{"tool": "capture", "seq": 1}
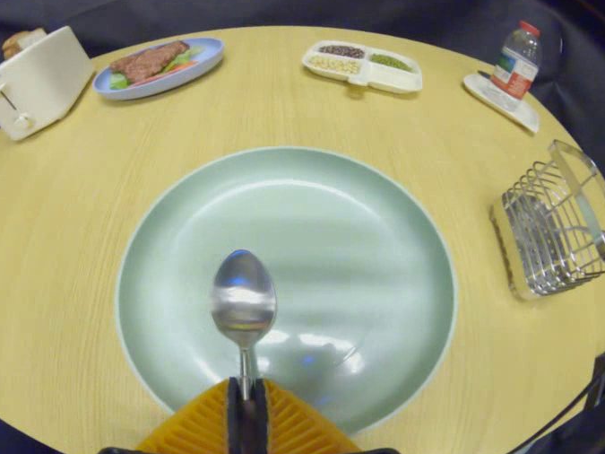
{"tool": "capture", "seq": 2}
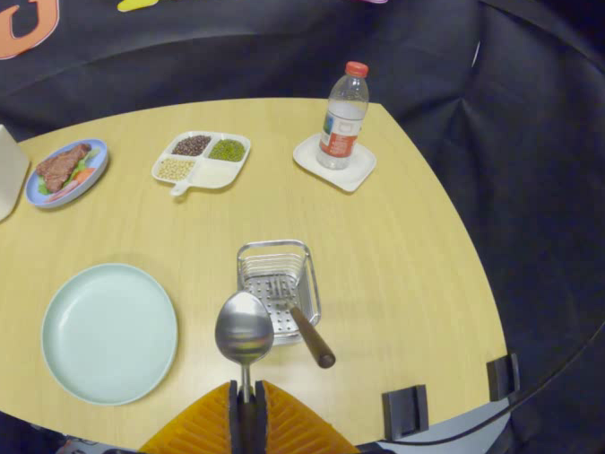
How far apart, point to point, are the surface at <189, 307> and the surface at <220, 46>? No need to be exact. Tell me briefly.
Approximately 73 cm.
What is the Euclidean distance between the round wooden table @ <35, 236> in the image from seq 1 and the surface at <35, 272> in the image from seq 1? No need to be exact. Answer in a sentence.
They're about 5 cm apart.
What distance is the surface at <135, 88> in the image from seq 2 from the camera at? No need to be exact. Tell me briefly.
Maybe 63 cm.
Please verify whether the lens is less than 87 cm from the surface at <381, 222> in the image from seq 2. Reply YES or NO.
YES.
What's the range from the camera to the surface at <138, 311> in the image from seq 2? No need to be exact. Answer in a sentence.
The depth is 31 cm.
